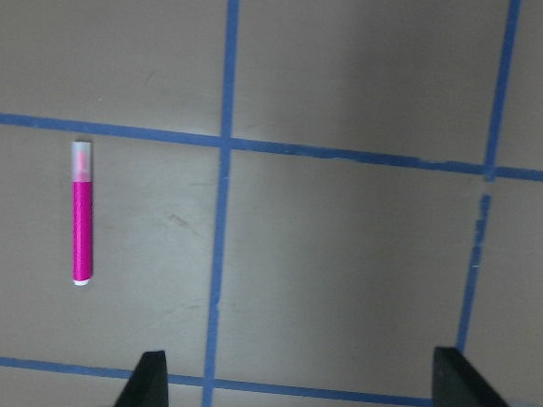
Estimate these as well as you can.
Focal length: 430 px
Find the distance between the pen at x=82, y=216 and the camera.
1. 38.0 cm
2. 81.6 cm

1.

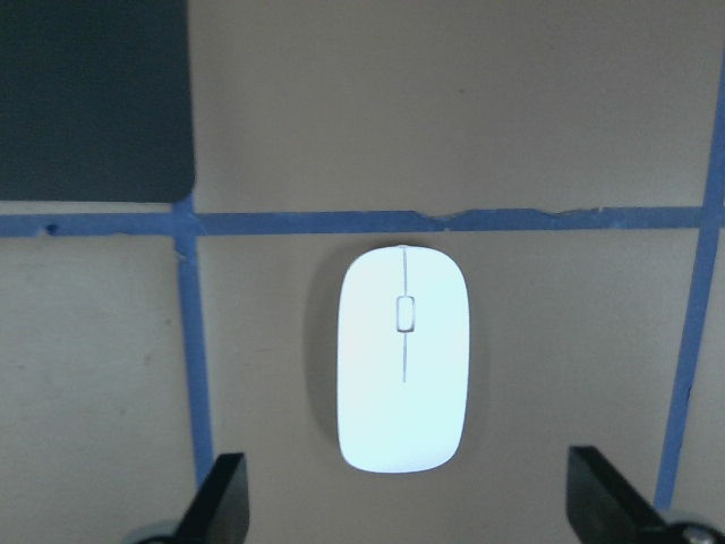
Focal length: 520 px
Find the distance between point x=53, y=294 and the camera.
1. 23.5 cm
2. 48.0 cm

1.

